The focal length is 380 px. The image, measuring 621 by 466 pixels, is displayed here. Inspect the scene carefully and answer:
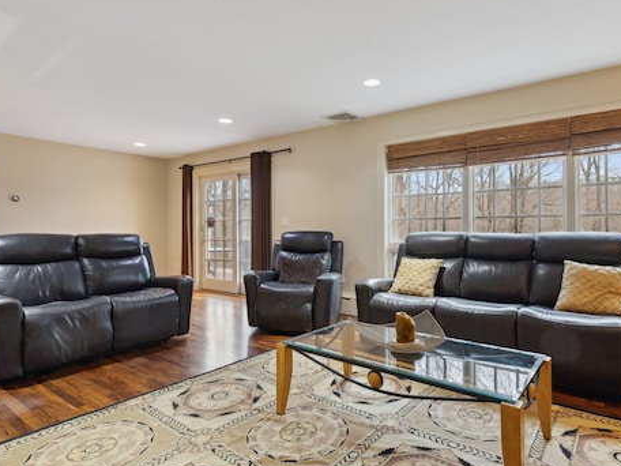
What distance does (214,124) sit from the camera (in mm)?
4940

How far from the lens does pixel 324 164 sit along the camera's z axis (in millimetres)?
4982

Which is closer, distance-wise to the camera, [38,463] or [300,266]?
[38,463]

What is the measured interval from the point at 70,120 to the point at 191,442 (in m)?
4.37

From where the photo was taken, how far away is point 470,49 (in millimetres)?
2789

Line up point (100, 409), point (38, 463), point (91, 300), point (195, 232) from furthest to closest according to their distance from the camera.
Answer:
point (195, 232), point (91, 300), point (100, 409), point (38, 463)

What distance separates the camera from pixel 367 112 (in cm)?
435

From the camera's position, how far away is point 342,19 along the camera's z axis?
7.99 feet

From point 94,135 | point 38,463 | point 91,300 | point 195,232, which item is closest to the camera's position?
point 38,463

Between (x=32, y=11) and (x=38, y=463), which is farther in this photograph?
(x=32, y=11)

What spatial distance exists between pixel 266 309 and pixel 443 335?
6.87ft

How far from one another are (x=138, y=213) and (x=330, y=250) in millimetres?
4077

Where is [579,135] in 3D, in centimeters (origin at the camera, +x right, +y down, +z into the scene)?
(235, -85, 318)

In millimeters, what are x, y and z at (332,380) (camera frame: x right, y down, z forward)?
(163, 1014, 2638)

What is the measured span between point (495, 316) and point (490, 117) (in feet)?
6.74

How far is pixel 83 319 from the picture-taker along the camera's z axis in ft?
10.0

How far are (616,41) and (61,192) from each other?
269 inches

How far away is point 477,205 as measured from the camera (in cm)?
388

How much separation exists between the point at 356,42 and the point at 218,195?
14.2ft

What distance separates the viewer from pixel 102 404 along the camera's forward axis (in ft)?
7.90

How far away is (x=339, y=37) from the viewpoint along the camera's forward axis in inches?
105

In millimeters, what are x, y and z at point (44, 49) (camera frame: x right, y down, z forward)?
(-1957, -1358, 2939)

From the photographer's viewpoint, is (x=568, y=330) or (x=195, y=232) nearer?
(x=568, y=330)
